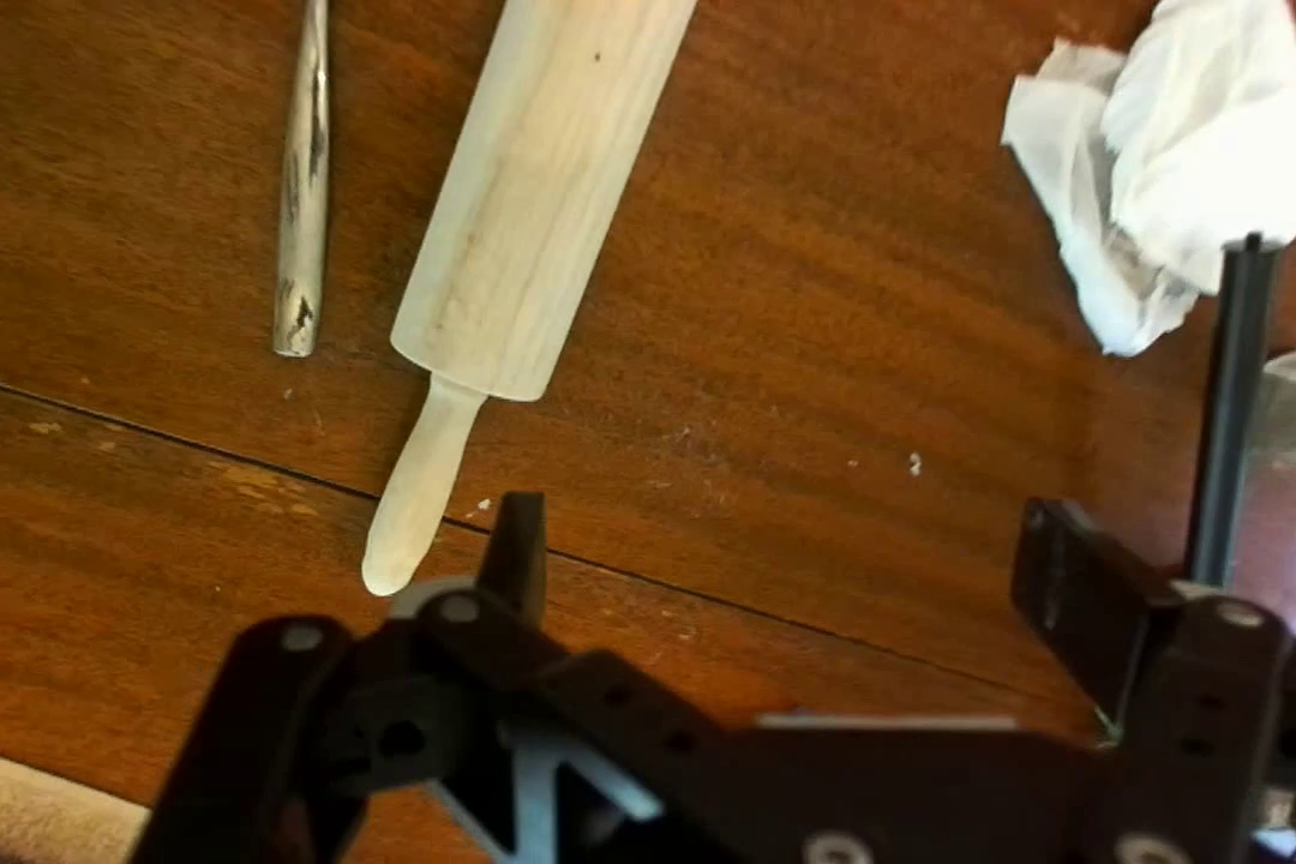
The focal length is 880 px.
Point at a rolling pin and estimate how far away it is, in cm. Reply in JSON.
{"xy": [551, 205], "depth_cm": 30.7}
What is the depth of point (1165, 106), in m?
0.353
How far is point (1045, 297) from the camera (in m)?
0.390
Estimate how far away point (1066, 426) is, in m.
0.412
